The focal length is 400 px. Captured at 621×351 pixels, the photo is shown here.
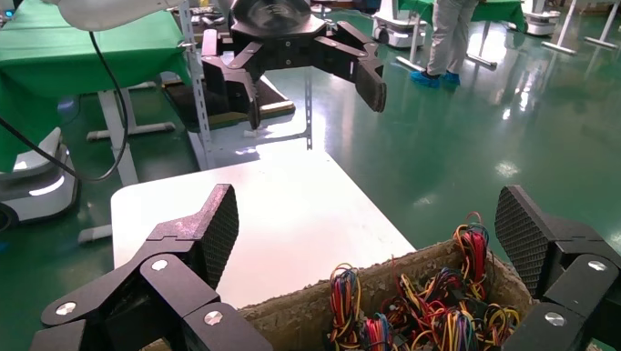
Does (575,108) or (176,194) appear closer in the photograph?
(176,194)

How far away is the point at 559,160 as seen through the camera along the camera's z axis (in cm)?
215.9

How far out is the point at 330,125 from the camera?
255.0cm

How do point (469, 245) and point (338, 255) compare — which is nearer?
point (469, 245)

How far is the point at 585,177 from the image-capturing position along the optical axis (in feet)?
6.640

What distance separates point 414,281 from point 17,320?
1.591m

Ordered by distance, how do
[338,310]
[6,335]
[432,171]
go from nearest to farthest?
[338,310] → [6,335] → [432,171]

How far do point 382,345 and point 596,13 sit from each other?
6074 millimetres

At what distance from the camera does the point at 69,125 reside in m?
2.646

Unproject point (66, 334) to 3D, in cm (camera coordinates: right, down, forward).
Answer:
(-4.8, 3.1, 8.2)

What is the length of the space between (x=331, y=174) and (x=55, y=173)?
4.959 ft

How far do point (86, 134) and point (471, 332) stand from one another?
2.723m

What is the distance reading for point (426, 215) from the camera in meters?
1.813

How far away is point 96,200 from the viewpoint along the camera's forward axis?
2032 millimetres

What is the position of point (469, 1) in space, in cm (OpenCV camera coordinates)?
(118.2, -129.8, 285.1)

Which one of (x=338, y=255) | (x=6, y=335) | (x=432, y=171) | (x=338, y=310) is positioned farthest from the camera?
(x=432, y=171)

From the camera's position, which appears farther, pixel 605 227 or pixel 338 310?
pixel 605 227

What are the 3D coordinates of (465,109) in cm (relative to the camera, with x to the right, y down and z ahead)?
(109.2, -46.4, 271.3)

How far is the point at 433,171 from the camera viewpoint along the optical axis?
210.2 centimetres

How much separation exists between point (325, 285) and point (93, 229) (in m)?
1.735

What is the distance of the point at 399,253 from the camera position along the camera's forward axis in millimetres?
812

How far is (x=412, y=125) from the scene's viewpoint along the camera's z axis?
2.527 metres

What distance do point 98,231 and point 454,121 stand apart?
83.42 inches
